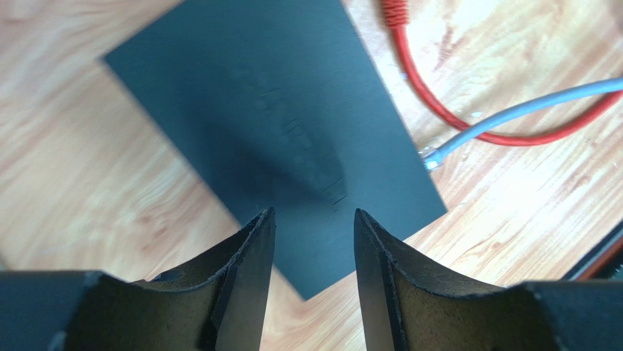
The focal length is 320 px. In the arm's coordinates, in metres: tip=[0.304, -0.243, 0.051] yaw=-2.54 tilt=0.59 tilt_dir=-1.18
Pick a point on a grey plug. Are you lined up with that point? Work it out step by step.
Grey plug: pixel (431, 156)
Going straight down, the gripper lands at: (310, 205)
Gap right in the picture ≈ 0.070 m
Gap up in the picture ≈ 0.022 m
Picture right, in the arm's axes = (cos(yaw), sin(yaw)) = (cos(-2.54), sin(-2.54)) = (-0.824, -0.566)
Picture up, in the arm's axes = (-sin(yaw), cos(yaw)) = (0.566, -0.824)
Move = gap right × picture right + gap up × picture up = 0.070 × (-0.824, -0.566) + 0.022 × (0.566, -0.824) = (-0.045, -0.058) m
Goal = tip + move = (0.304, -0.243) + (-0.045, -0.058) = (0.259, -0.301) m
Length of the move = √((-0.045)² + (-0.058)²) = 0.073 m
Lined up (within 0.02 m)? 0.073 ≥ 0.02, so no
